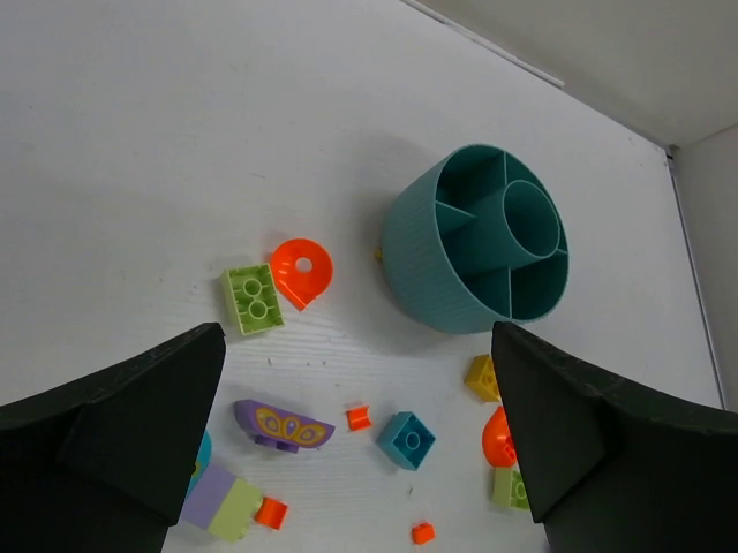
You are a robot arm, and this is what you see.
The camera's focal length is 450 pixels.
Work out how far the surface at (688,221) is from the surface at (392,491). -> 74.8cm
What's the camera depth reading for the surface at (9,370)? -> 25.1cm
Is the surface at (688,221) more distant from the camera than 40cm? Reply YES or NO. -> YES
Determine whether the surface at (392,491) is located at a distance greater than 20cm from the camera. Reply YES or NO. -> YES
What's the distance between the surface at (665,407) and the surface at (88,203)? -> 33.0cm
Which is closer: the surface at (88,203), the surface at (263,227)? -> The surface at (88,203)
